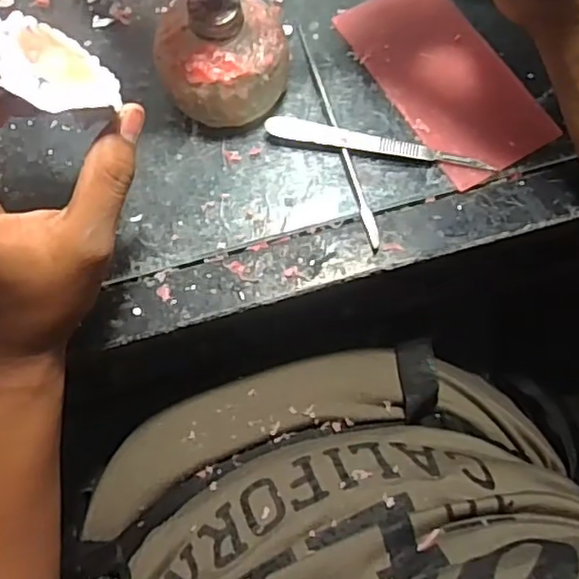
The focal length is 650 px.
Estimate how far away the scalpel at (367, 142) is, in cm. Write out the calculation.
Endpoints: (264, 125), (495, 168)
Actual size: about 13.9 cm
Size in pixels = sqrt((495 - 264)^2 + (168 - 125)^2) = 235 px
Depth = focal length * actual size / size in pixels = 650 * 13.9 / 235 = 38.4 cm
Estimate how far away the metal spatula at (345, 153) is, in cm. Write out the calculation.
Endpoints: (299, 24), (379, 251)
Actual size: about 14.4 cm
Size in pixels = sqrt((379 - 299)^2 + (251 - 24)^2) = 241 px
Depth = focal length * actual size / size in pixels = 650 * 14.4 / 241 = 38.8 cm
